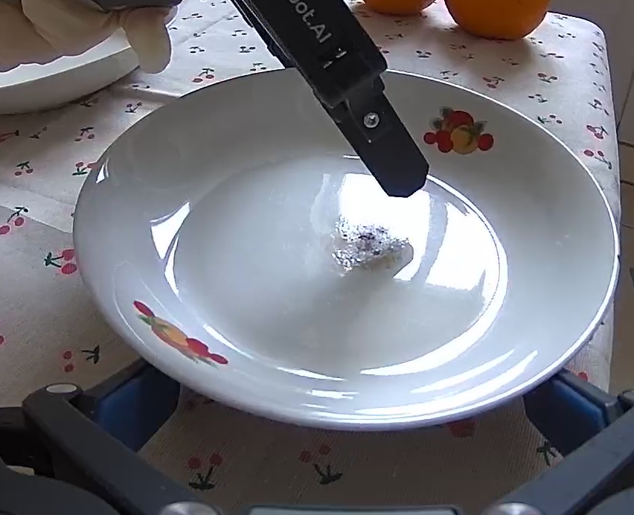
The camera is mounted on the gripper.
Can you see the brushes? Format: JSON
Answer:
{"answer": false}
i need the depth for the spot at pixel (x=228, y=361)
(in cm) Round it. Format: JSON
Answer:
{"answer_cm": 14}
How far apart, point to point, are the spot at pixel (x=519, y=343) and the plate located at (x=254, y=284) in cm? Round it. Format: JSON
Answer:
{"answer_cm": 8}
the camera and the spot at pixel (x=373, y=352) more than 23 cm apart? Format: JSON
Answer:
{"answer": false}
